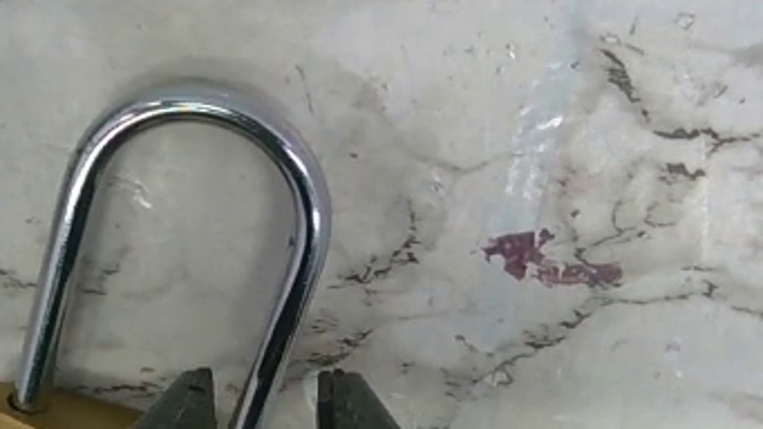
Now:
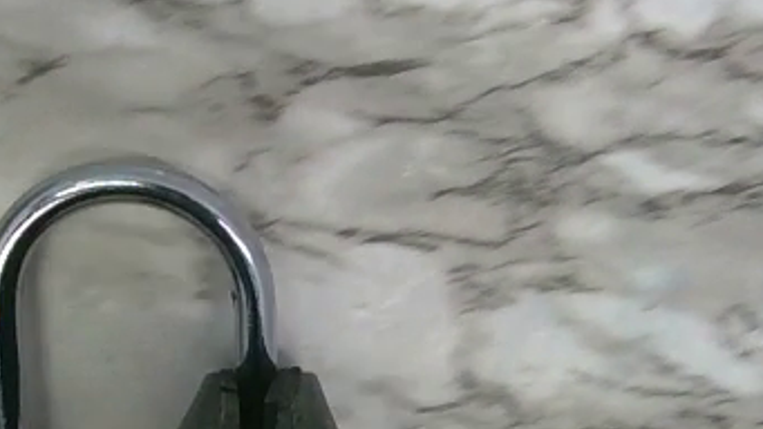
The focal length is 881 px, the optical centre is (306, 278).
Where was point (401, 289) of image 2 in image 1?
out of view
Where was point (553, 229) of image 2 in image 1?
out of view
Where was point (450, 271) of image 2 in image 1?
out of view
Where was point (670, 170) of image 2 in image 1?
out of view
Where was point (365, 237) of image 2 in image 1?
out of view
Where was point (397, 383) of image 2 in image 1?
out of view
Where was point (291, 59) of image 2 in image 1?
out of view
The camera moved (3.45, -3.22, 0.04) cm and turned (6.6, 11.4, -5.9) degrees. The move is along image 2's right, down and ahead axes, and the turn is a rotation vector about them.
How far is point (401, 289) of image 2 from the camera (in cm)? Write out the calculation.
In image 1: out of view, so can't triangulate
Depth ≈ 15.0 cm
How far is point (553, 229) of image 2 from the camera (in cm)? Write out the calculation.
In image 1: out of view, so can't triangulate
Depth ≈ 15.0 cm
